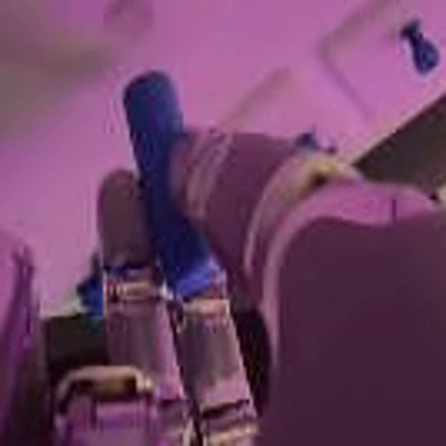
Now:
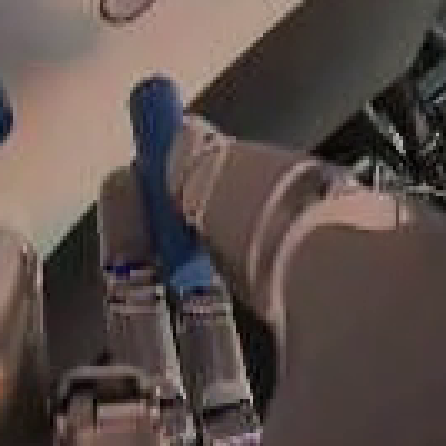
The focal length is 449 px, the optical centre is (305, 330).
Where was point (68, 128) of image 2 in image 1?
[409, 79]
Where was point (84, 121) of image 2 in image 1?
[416, 78]
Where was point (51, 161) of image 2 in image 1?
[391, 97]
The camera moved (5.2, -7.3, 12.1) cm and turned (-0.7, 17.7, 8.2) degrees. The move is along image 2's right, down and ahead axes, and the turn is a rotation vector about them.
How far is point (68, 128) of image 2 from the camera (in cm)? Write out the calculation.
In image 1: (409, 79)
Lens distortion: too large to triangulate
Depth by eye ≈ 14.6 cm
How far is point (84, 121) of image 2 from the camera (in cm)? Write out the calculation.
In image 1: (416, 78)
Lens distortion: too large to triangulate
Depth by eye ≈ 15.1 cm
